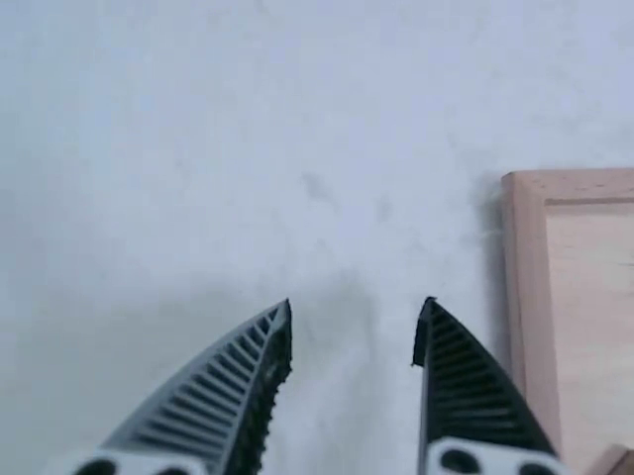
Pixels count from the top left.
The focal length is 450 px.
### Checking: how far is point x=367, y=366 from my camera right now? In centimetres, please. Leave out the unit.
14.5

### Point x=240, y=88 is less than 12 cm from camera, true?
No

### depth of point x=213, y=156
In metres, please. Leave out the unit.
0.155

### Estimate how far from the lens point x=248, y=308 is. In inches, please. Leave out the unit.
5.8

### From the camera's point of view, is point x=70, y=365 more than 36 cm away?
No

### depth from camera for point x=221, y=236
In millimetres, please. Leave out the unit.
151

